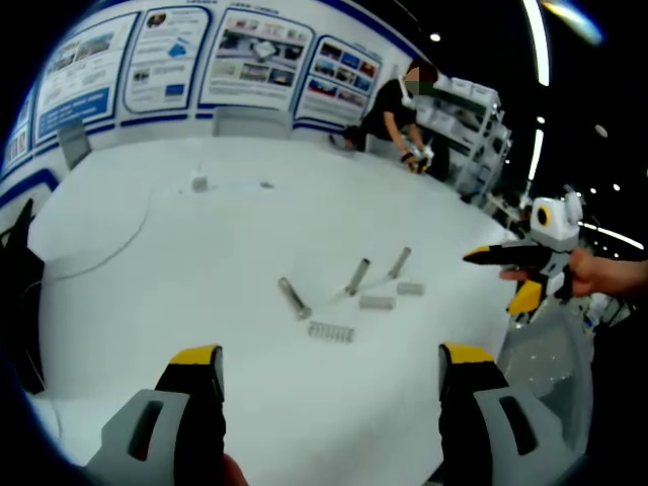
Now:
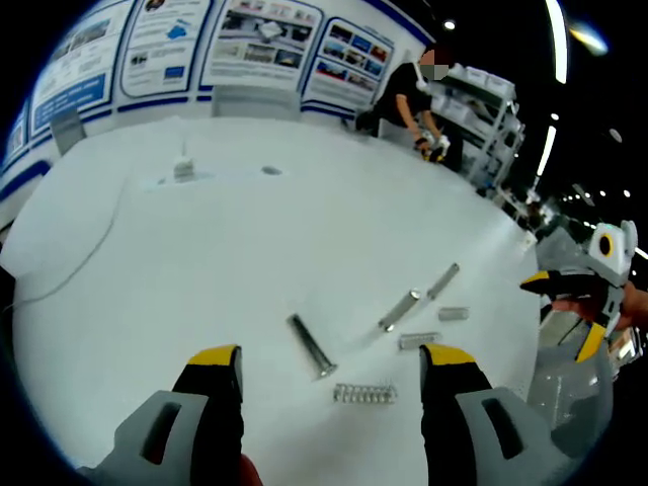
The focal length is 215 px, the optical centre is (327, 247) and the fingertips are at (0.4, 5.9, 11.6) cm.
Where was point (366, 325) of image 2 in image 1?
[336, 288]
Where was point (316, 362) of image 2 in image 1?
[297, 307]
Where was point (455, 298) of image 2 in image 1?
[412, 277]
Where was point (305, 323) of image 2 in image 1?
[290, 283]
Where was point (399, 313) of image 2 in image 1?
[358, 278]
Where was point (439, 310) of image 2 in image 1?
[399, 285]
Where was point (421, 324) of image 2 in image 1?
[381, 292]
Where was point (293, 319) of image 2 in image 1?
[281, 281]
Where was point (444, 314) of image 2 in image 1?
[403, 288]
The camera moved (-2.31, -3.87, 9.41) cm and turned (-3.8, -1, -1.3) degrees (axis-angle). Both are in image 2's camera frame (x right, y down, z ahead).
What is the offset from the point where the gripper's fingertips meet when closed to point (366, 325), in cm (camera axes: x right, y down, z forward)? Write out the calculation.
Match in image 1: (336, 288)
Lens distortion: too large to triangulate
Depth by eye ≈ 19.9 cm
Right of the camera ≈ 3.8 cm
Down from the camera ≈ 7.6 cm
Offset = (right, down, depth) - fingertips = (3.8, 7.6, 19.9) - (0.4, 5.9, 11.6) = (3.4, 1.7, 8.3) cm
Would closing now pinch that exact spot? no
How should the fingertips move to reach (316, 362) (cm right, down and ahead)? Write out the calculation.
Match in image 1: (297, 307)
Lens distortion: too large to triangulate
Depth by eye ≈ 15.0 cm
Right of the camera ≈ -0.9 cm
Down from the camera ≈ 8.9 cm
Offset = (right, down, depth) - fingertips = (-0.9, 8.9, 15.0) - (0.4, 5.9, 11.6) = (-1.3, 3.0, 3.4) cm
Would closing now pinch that exact spot? no
